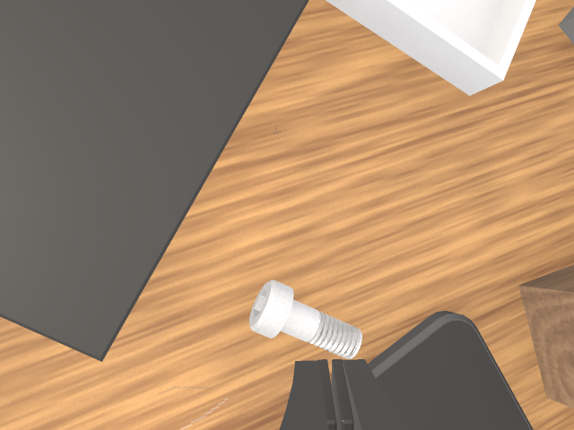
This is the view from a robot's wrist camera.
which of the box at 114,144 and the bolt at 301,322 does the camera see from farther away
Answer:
the bolt
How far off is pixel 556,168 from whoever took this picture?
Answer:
168 millimeters
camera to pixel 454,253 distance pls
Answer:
154 millimeters
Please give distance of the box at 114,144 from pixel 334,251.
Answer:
73 millimeters
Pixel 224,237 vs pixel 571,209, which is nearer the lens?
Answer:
pixel 224,237
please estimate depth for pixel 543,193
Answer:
166 millimeters
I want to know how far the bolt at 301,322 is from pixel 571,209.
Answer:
118 millimeters
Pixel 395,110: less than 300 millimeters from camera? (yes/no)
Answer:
yes
